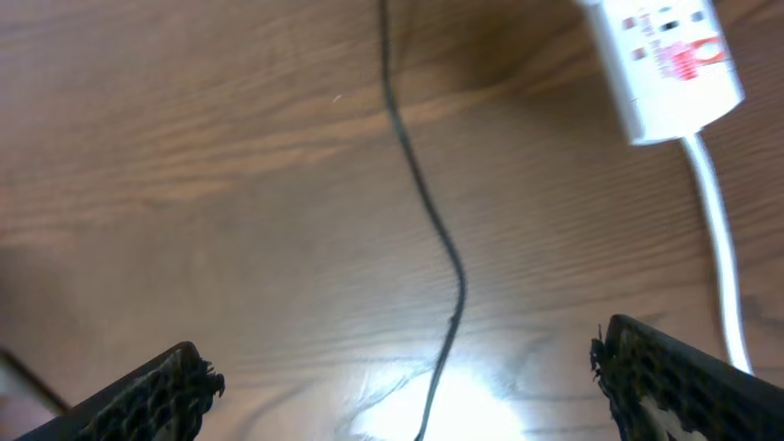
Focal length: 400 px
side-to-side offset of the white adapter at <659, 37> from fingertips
right: 17.9 centimeters
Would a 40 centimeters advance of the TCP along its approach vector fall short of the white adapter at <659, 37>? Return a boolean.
false
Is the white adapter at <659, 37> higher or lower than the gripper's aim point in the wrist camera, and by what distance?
up: 7.2 centimeters
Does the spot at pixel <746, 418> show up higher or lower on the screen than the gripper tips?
lower
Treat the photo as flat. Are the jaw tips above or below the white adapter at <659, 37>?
below
